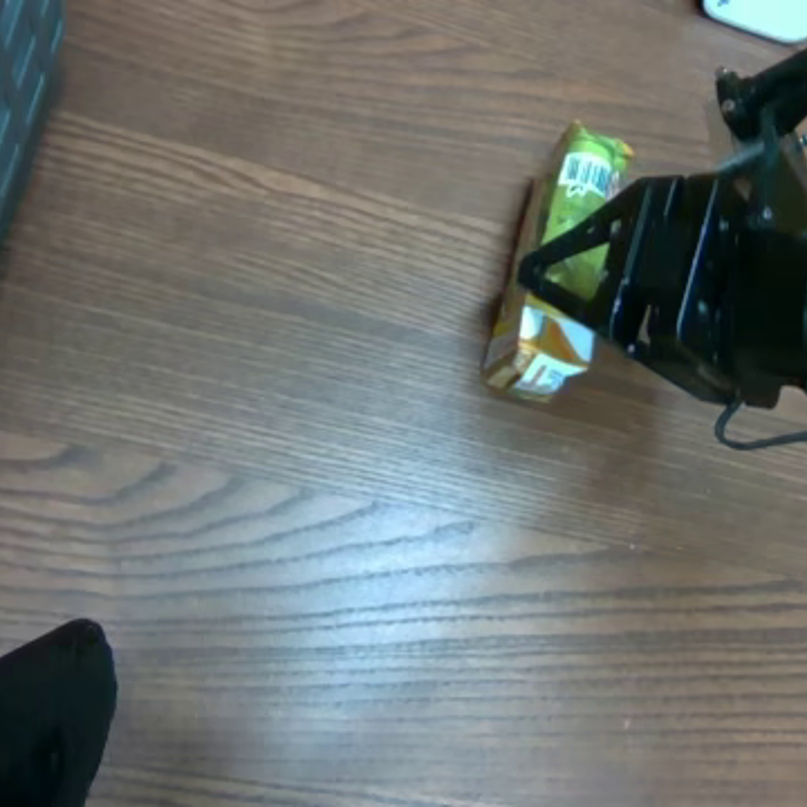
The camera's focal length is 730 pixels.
the green packet at pixel 592,158 relative to the jaws, all three axes please Answer: Right 5.7 cm; up 2.1 cm; forward 32.4 cm
